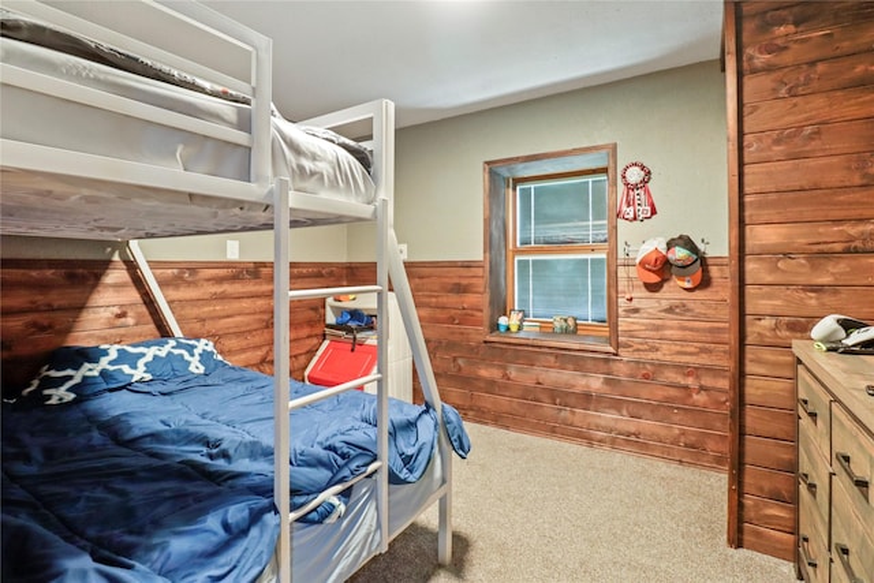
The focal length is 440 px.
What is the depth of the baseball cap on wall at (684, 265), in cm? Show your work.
Edges: (678, 235), (694, 289)
True span ≈ 31.8 cm
Apparent span = √((694 − 678)² + (289 − 235)²) = 56 px
Distance from the camera = focal length × true span ÷ apparent span = 440 × 31.8 ÷ 56 = 249.9 cm
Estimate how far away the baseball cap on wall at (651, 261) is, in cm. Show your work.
Edges: (651, 239), (651, 284)
True span ≈ 26.4 cm
Apparent span = 284 − 239 = 45 px
Distance from the camera = focal length × true span ÷ apparent span = 440 × 26.4 ÷ 45 = 258.1 cm
